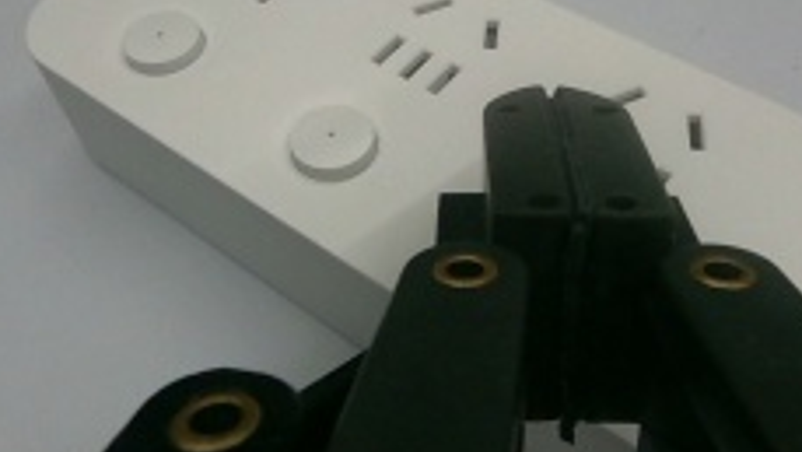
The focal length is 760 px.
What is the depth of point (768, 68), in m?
0.182
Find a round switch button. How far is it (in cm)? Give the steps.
Location: (166, 40)
Opposite edges: (127, 61), (196, 26)
Size in the image = sqrt((196 - 127)^2 + (61 - 26)^2) = 77 px
Real size ≈ 1.3 cm
Depth = focal length * real size / size in the image = 760 * 1.3 / 77 = 12.8 cm
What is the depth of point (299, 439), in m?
0.062
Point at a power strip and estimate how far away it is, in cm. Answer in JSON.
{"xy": [278, 57], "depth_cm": 13.8}
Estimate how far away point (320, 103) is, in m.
0.132
